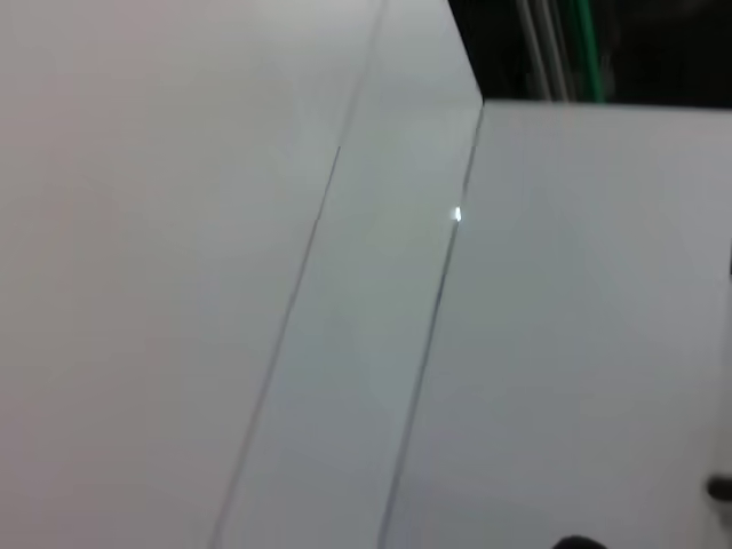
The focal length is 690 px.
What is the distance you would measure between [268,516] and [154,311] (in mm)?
242

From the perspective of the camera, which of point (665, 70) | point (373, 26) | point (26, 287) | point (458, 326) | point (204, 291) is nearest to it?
point (26, 287)

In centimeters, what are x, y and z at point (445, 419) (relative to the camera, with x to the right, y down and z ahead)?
(10.9, 17.7, 87.2)

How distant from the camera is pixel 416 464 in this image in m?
0.862

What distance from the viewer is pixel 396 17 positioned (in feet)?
2.404

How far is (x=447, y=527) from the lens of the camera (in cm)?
83.2

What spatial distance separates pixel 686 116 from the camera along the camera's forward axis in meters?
0.953

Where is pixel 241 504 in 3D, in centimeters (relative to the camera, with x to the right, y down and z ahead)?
(-9.4, 18.4, 56.7)

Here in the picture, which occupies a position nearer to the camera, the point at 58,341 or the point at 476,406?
the point at 58,341

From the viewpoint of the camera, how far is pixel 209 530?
53.3 cm

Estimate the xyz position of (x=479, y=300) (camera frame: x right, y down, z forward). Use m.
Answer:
(0.160, 0.030, 0.916)

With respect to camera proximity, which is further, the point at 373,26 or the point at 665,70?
the point at 665,70

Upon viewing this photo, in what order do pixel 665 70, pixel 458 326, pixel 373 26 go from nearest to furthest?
pixel 373 26 → pixel 458 326 → pixel 665 70

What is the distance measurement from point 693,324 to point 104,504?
0.696m

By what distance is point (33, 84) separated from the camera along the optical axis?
0.363 m

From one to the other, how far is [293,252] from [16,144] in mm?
270

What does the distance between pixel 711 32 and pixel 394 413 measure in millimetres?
1879

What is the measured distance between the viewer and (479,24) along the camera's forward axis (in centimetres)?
192.6

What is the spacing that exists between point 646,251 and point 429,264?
275 millimetres

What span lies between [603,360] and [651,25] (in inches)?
66.66

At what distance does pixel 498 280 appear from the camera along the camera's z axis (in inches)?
36.25

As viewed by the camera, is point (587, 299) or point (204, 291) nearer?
point (204, 291)

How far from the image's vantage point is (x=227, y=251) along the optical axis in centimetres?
51.7
